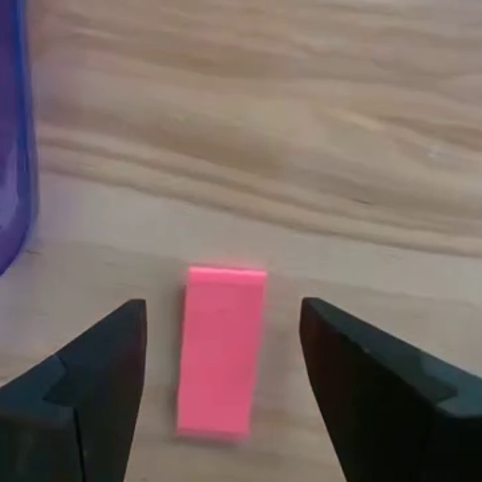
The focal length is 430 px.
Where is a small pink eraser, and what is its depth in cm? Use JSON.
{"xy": [222, 352], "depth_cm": 11.5}
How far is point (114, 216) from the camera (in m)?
0.114
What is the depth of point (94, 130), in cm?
11.1
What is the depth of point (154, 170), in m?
0.112
